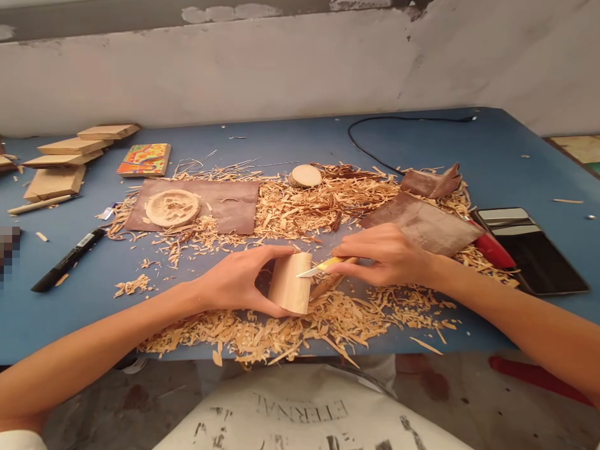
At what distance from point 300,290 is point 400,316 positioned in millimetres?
161

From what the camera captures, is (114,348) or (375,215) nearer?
(114,348)

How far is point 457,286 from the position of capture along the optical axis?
0.855 ft

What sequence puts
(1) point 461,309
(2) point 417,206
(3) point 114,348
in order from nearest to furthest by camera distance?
1. (3) point 114,348
2. (1) point 461,309
3. (2) point 417,206

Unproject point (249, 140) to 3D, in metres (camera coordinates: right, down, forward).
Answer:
(-0.114, -0.251, 0.437)

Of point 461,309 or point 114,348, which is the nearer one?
point 114,348

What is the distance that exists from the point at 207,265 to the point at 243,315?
105 millimetres

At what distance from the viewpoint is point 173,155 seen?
1.305 feet

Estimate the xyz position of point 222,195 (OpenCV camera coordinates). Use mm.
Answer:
(-139, -70, 343)

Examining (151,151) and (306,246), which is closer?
(306,246)

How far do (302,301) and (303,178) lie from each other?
0.264 m

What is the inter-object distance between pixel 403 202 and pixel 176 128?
1.785 ft

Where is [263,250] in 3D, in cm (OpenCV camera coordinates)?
(-4.4, 4.0, 23.6)

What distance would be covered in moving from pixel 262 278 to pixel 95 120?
1.999 feet

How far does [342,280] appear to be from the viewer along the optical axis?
0.306m

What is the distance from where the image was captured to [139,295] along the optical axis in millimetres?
258

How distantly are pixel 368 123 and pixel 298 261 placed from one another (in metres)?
0.472

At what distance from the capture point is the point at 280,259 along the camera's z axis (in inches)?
11.37

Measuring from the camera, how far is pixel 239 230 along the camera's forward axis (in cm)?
31.9

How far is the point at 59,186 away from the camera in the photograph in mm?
302

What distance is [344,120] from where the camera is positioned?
49.8 centimetres

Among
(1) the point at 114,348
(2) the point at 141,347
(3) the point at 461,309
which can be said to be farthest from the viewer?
(3) the point at 461,309

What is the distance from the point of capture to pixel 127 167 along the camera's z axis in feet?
1.137
